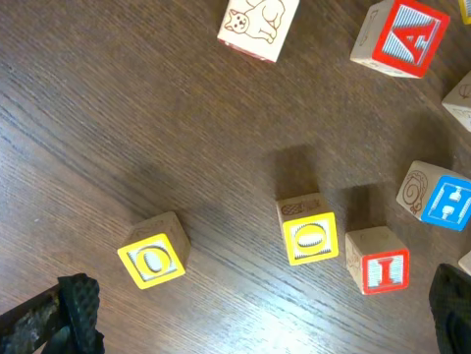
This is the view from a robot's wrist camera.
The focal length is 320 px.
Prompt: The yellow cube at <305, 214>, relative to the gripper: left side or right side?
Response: right

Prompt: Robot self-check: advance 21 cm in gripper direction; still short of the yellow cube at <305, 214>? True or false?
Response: false

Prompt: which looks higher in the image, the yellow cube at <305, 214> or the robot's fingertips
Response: the yellow cube at <305, 214>

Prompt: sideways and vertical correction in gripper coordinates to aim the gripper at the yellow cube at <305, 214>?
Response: 3.1 cm right, 2.8 cm down

